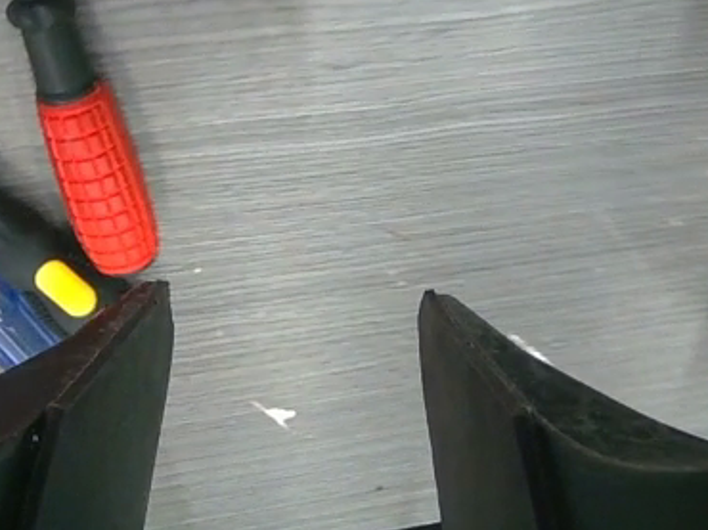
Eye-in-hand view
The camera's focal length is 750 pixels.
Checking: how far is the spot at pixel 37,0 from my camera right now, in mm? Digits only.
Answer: 167
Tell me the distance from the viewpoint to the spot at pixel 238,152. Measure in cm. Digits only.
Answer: 22.0
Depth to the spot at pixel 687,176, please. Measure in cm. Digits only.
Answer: 27.1
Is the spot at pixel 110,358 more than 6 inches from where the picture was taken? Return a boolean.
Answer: False
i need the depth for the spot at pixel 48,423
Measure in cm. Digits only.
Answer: 8.0
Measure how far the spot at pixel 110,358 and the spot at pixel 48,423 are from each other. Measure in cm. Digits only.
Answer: 2.3
